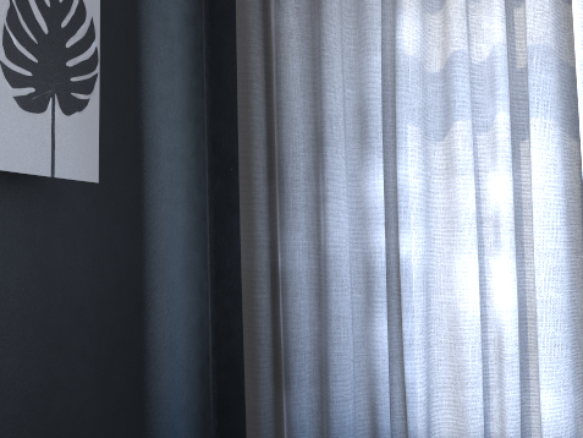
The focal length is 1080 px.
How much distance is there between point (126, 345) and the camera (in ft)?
9.52

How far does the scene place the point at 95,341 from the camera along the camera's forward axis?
2764mm

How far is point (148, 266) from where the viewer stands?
3024 millimetres

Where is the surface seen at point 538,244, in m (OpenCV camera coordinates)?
(0.64, 0.06, 2.85)

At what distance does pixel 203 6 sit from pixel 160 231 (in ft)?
2.53

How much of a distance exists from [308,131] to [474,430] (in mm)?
918

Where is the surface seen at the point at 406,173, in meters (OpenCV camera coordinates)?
(0.31, -0.13, 2.99)

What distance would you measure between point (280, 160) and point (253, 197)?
131mm

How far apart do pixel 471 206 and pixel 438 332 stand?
35cm

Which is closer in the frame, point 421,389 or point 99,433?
point 99,433

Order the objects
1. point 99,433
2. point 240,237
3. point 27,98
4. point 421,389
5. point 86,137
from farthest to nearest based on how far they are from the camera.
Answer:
point 240,237
point 421,389
point 99,433
point 86,137
point 27,98

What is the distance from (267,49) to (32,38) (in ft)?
2.99

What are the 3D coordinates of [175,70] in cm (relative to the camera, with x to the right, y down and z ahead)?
(-35, -44, 320)

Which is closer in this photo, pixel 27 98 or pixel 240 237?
pixel 27 98

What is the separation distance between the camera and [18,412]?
8.07 ft

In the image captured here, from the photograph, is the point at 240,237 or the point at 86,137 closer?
the point at 86,137

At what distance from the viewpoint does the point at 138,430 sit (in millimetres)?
2950

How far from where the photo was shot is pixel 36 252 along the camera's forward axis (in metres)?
2.53

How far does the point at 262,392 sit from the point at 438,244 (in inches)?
26.2

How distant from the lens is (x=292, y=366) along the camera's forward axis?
3117 millimetres

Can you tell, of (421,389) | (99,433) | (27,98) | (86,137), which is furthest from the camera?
(421,389)

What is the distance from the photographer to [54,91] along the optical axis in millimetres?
2428

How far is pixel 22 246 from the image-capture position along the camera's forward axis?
2.48 m
